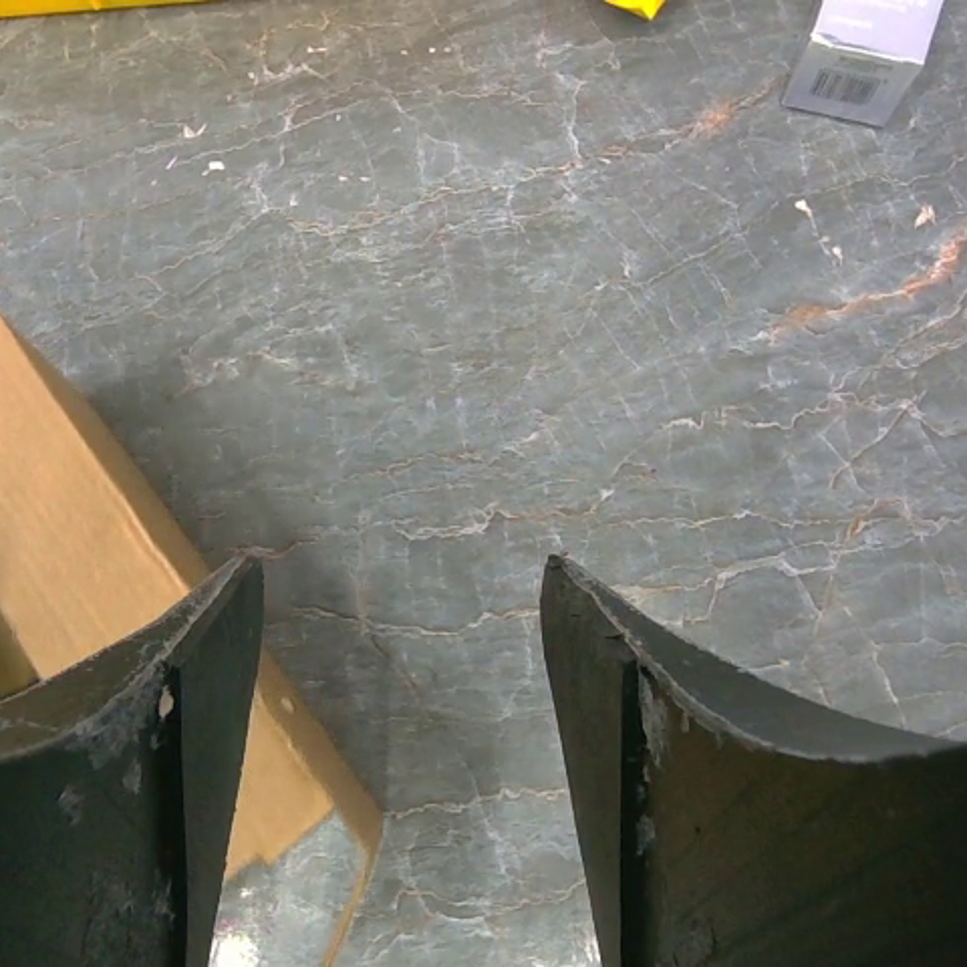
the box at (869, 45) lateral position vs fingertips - 7.2 inches right
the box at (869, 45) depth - 11.9 inches
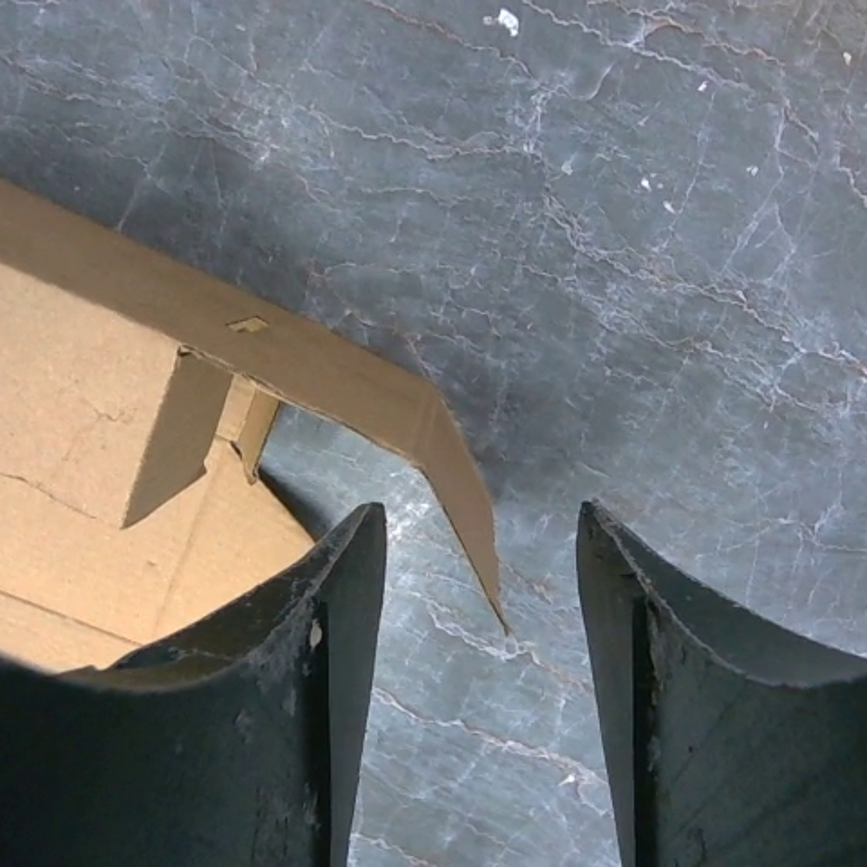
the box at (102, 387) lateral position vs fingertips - 3.2 inches left
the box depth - 5.9 inches
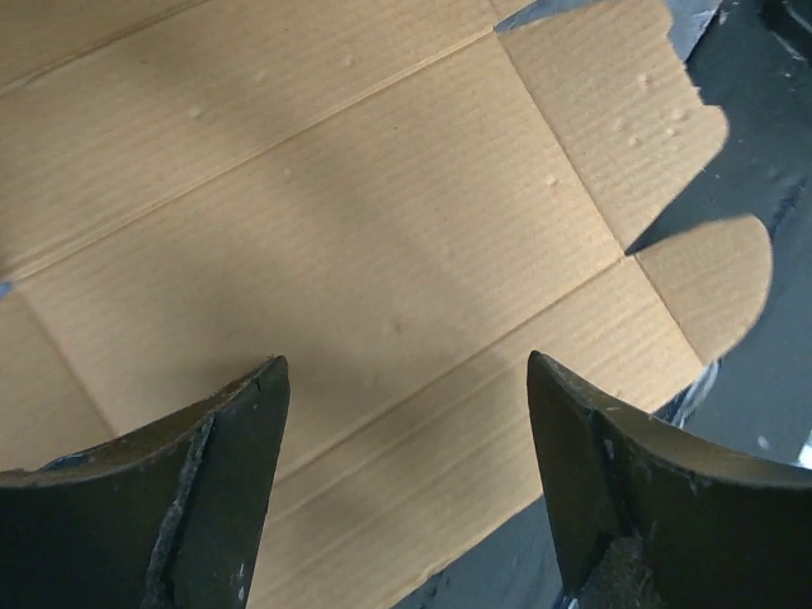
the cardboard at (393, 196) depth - 6.4 inches
